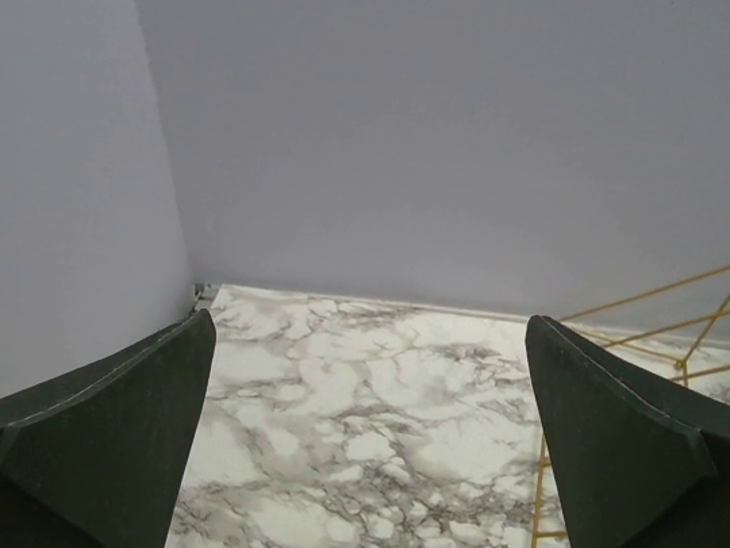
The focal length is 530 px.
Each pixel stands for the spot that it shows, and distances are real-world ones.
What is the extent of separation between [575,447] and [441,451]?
56.3 centimetres

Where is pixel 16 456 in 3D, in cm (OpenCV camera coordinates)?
(-4.7, 2.5, 7.5)

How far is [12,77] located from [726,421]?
52.8cm

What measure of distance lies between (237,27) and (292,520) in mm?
550

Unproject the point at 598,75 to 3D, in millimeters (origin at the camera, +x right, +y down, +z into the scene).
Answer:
(270, -230, 591)

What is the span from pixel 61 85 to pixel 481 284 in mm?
588

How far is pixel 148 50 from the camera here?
63.6cm

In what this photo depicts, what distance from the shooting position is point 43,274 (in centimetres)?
50.0

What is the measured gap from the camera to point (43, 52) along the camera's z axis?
18.46 inches

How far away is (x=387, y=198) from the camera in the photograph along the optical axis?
0.732 meters

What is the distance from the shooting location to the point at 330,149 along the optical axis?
694mm

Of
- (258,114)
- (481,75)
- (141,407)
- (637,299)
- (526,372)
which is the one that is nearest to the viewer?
(141,407)

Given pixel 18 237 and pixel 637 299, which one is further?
pixel 637 299

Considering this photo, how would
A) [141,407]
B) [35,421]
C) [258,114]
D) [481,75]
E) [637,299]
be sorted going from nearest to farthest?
[35,421] < [141,407] < [481,75] < [258,114] < [637,299]

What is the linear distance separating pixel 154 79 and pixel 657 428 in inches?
27.78

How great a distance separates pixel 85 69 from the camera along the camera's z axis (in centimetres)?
52.9

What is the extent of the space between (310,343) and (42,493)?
690 mm

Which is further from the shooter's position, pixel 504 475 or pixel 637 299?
pixel 637 299

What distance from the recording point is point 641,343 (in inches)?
31.37

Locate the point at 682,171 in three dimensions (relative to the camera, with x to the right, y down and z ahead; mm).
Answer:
(409, -132, 654)

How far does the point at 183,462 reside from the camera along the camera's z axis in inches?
5.19

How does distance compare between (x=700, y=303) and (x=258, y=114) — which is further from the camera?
(x=700, y=303)

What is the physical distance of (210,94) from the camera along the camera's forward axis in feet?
2.174
